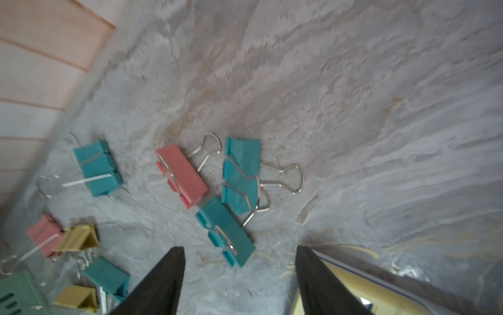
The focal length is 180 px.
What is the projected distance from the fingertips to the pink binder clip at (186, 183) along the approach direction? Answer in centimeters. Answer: 6.0
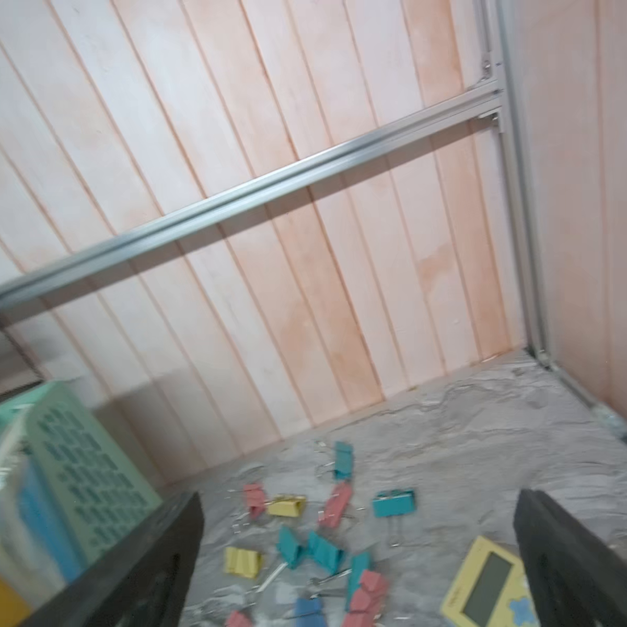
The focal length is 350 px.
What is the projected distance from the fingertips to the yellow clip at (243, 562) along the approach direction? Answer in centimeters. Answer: 19.2
